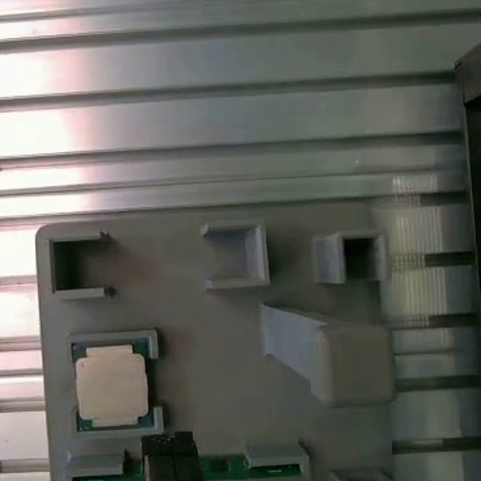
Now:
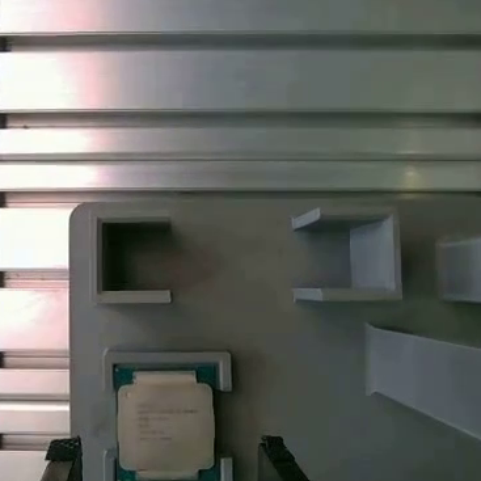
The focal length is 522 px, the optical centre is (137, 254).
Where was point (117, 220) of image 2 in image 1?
[64, 239]
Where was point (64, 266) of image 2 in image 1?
[34, 273]
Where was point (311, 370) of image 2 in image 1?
[221, 340]
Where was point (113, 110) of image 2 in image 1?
[65, 153]
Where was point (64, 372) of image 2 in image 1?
[38, 352]
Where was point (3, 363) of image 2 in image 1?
out of view
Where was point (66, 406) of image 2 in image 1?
[41, 378]
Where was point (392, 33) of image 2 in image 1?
[273, 81]
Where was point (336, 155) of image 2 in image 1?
[235, 177]
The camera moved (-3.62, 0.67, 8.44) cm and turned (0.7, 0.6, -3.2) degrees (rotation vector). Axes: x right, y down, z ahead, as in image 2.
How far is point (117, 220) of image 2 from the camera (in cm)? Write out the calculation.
Same point in image 1: (64, 239)
Lens distortion: small
Without the rotation = (64, 239) rotated by (-0.7, -0.6, 3.2) degrees = (59, 241)
Disparity in x = 59 - 117 = -58 px
Pixels from centre = 59 - 137 = -78 px
Depth = (focal length × move right - pixels from centre × move ahead) / disparity = (522 × (-3.62) - (-78) × 8.44) / (-58) = (-1889.64 - (-658.32)) / (-58) = -1231.32 / (-58) = 21.2 cm
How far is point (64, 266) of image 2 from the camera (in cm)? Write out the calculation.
Same point in image 1: (34, 273)
Lens distortion: small
Without the rotation = (34, 273) rotated by (-0.7, -0.6, 3.2) degrees = (27, 273)
Disparity in x = 27 - 64 = -37 px
Pixels from centre = 27 - 137 = -110 px
Depth = (focal length × move right - pixels from centre × move ahead) / disparity = (522 × (-3.62) - (-110) × 8.44) / (-37) = (-1889.64 - (-928.4)) / (-37) = -961.24 / (-37) = 26.0 cm
